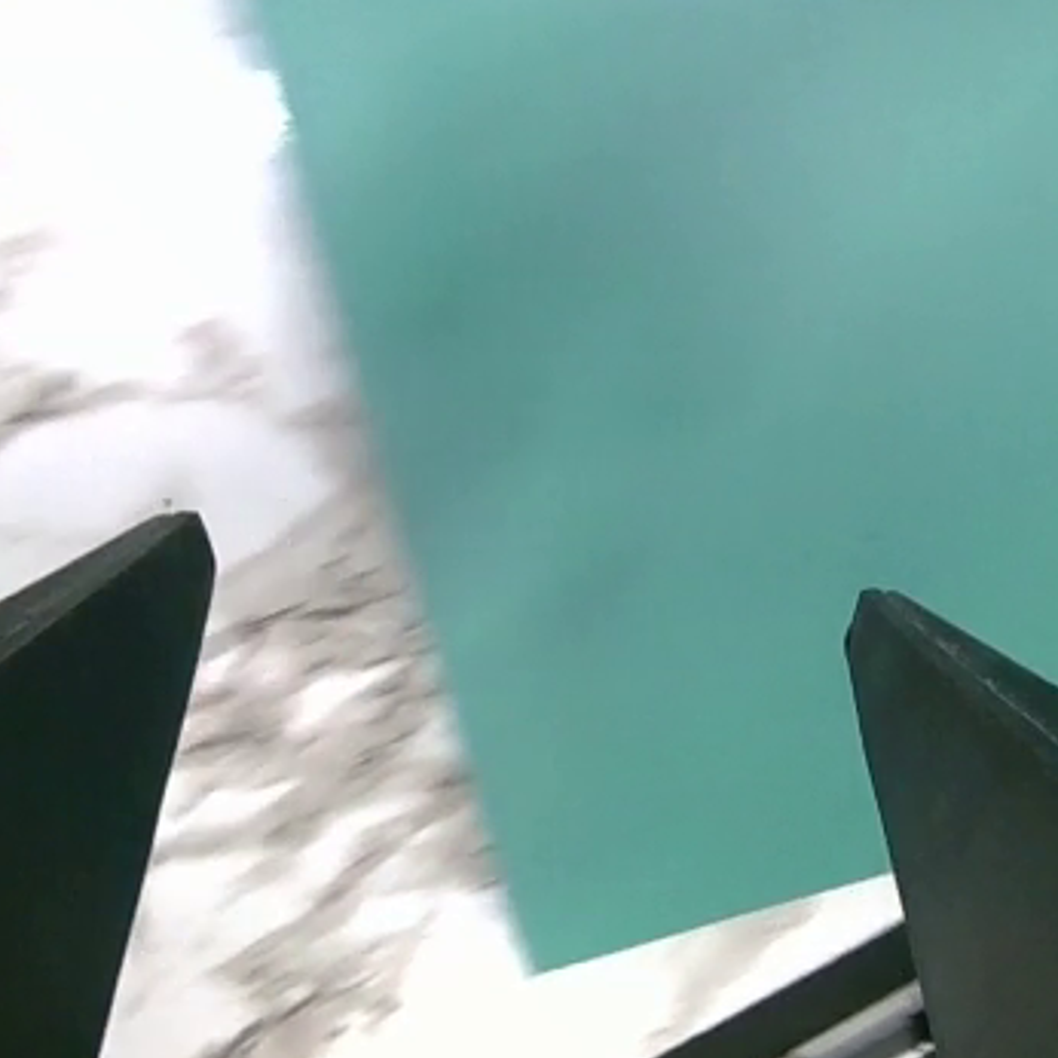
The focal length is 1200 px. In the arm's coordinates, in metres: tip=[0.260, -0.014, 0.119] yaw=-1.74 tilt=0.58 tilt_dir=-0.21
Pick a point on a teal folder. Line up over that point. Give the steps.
Teal folder: at (885, 151)
Spot straight below the gripper: (523, 403)
Gap right in the picture ≈ 0.073 m
Gap up in the picture ≈ 0.052 m
Picture right, in the arm's axes = (cos(yaw), sin(yaw)) = (cos(-1.74), sin(-1.74)) = (-0.168, -0.986)
Picture up, in the arm's axes = (-sin(yaw), cos(yaw)) = (0.986, -0.168)
Move = gap right * picture right + gap up * picture up = 0.073 * (-0.168, -0.986) + 0.052 * (0.986, -0.168) = (0.039, -0.081) m
Target = tip + move = (0.260, -0.014) + (0.039, -0.081) = (0.299, -0.095) m
Length of the move = sqrt(0.039^2 + (-0.081)^2) = 0.090 m
Lined up before the move (within 0.02 m)? 0.090 >= 0.02, so no
